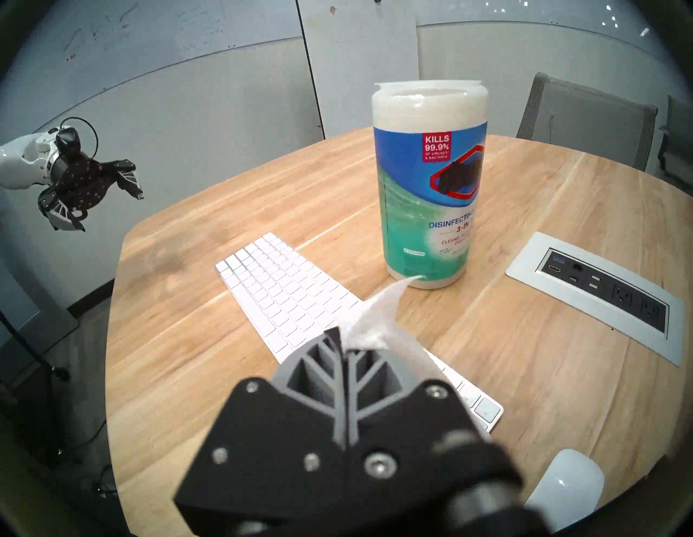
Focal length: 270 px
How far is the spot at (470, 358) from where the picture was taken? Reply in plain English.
The spot at (470, 358) is at a depth of 244 millimetres.

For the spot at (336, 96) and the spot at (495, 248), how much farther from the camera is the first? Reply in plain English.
The spot at (336, 96) is more remote from the camera than the spot at (495, 248) by 1529 millimetres.

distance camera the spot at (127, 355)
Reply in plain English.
The z-distance from the camera to the spot at (127, 355) is 307 millimetres.

